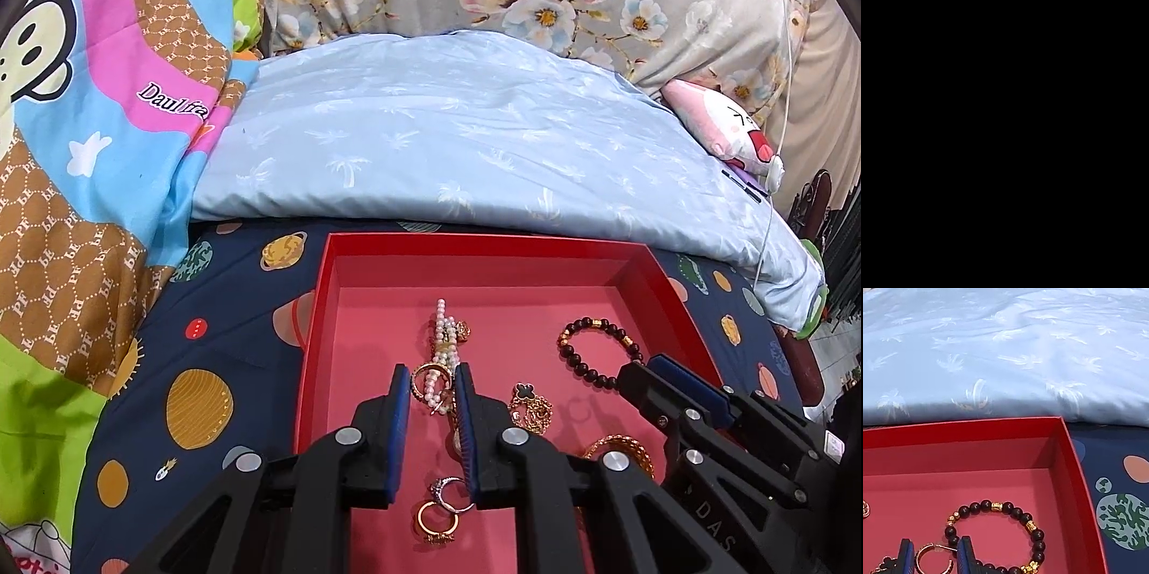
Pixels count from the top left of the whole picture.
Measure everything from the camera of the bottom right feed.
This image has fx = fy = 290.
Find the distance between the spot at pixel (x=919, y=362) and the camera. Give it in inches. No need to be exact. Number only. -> 13
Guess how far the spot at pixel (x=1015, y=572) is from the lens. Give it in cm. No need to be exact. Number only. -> 15
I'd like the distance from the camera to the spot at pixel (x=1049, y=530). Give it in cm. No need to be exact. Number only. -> 18
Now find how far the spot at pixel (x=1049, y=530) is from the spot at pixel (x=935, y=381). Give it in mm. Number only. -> 185
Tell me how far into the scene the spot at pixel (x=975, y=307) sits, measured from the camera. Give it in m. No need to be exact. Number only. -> 0.53
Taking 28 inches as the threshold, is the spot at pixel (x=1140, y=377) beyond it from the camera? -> Nope
